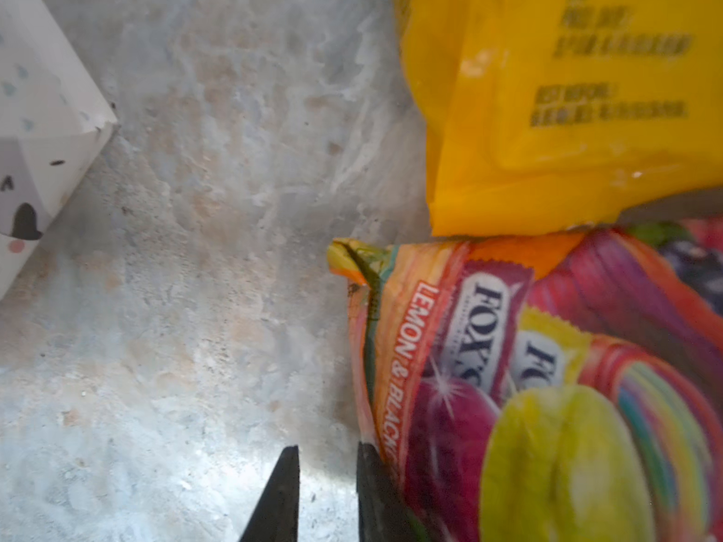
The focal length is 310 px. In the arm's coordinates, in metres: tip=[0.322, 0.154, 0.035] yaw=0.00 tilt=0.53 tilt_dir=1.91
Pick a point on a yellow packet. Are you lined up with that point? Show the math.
Yellow packet: at (571, 108)
Going straight down, the gripper lands at: (334, 433)
Gap right in the image ≈ 0.056 m
Gap up in the image ≈ 0.083 m
Image right, in the arm's axes = (cos(yaw), sin(yaw)) = (cos(0.00), sin(0.00)) = (1.000, 0.000)
Image up, in the arm's axes = (-sin(yaw), cos(yaw)) = (0.000, 1.000)
Move = gap right × image right + gap up × image up = 0.056 × (1.000, 0.000) + 0.083 × (0.000, 1.000) = (0.056, 0.083) m
Target = tip + move = (0.322, 0.154) + (0.056, 0.083) = (0.378, 0.237) m
Length of the move = √(0.056² + 0.083²) = 0.100 m
Lined up (within 0.02 m)? 0.100 ≥ 0.02, so no
